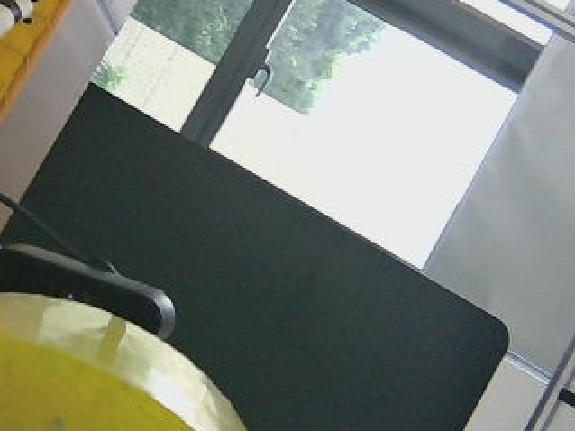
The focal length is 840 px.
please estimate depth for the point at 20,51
The point at 20,51 sits about 0.844 m away.

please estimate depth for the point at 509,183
The point at 509,183 sits about 2.632 m away.

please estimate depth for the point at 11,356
The point at 11,356 sits about 0.121 m away.

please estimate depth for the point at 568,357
The point at 568,357 sits about 1.421 m away.

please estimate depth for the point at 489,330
The point at 489,330 sits about 2.482 m away.

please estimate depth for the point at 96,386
The point at 96,386 sits about 0.122 m away.

